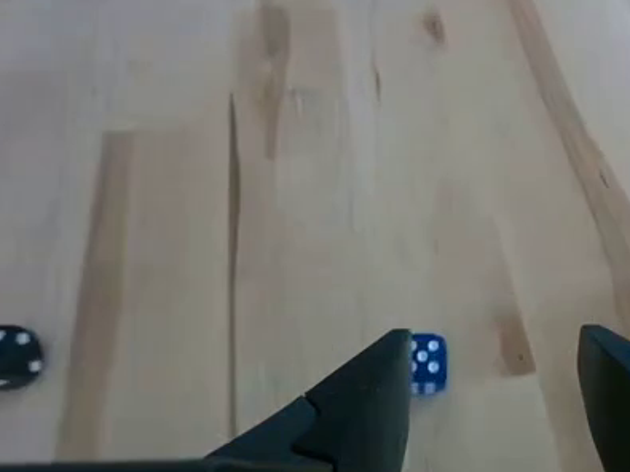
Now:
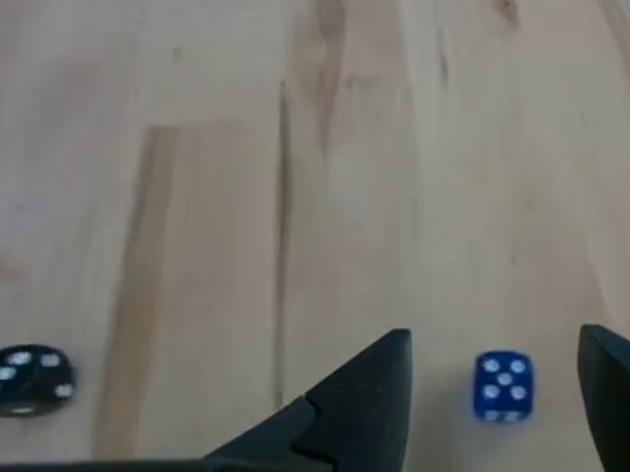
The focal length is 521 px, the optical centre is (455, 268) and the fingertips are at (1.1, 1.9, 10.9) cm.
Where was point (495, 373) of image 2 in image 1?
[415, 351]
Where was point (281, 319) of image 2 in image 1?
[233, 307]
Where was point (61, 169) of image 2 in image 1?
[21, 170]
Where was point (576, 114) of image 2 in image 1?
[493, 124]
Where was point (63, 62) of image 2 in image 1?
[18, 68]
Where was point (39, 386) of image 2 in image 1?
[13, 362]
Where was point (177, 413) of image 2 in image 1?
[142, 387]
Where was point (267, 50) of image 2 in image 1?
[216, 64]
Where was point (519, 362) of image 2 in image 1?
[434, 342]
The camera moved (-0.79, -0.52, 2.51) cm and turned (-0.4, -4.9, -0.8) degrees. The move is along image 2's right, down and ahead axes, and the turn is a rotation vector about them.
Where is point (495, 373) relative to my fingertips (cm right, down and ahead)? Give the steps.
Same point in image 1: (415, 351)
Lens distortion: small
Corrected for the turn = (415, 351) rotated by (0.4, 4.9, 0.8) degrees = (459, 347)
Shift in x = 459 − 495 = -36 px
Pixels from centre = 459 − 455 = 4 px
Depth = (focal length × move right − pixels from centre × move ahead) ÷ shift = (521 × (-0.79) − 4 × 2.51) ÷ (-36) = (-411.59 − 10.04) ÷ (-36) = -421.63 ÷ (-36) = 11.7 cm
Right of the camera = (x − centre x) × depth ÷ focal length = (495 − 455) × 11.7 ÷ 521 = 0.9 cm
Down from the camera = (y − centre y) × depth ÷ focal length = (373 − 268) × 11.7 ÷ 521 = 2.4 cm
Offset = (right, down, depth) − fingertips = (0.9, 2.4, 11.7) − (1.1, 1.9, 10.9) = (-0.2, 0.5, 0.8) cm
If I closed now, would that point be between the fingertips? maybe
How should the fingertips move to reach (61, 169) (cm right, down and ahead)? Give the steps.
Same point in image 1: (21, 170)
Lens distortion: small
Corrected for the turn = (21, 170) rotated by (0.4, 4.9, 0.8) degrees = (92, 167)
Shift in x = 92 − 61 = 31 px
Pixels from centre = 92 − 455 = -363 px
Depth = (focal length × move right − pixels from centre × move ahead) ÷ shift = (521 × (-0.79) − (-363) × 2.51) ÷ 31 = (-411.59 − (-911.13)) ÷ 31 = 499.54 ÷ 31 = 16.1 cm
Right of the camera ≈ -12.4 cm
Down from the camera ≈ -3.1 cm
Offset = (right, down, depth) − fingertips = (-12.4, -3.1, 16.1) − (1.1, 1.9, 10.9) = (-13.5, -5.0, 5.2) cm
If I closed now, would that point be between the fingertips? no
